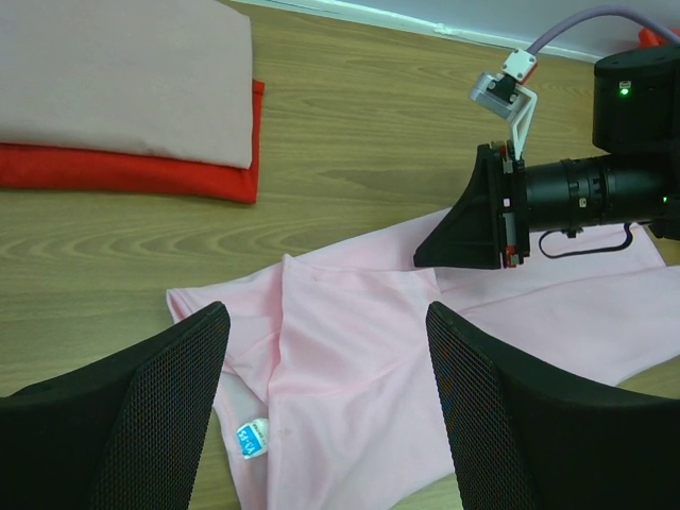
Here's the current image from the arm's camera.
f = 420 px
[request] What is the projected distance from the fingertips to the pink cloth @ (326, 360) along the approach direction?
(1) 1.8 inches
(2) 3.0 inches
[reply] (2)
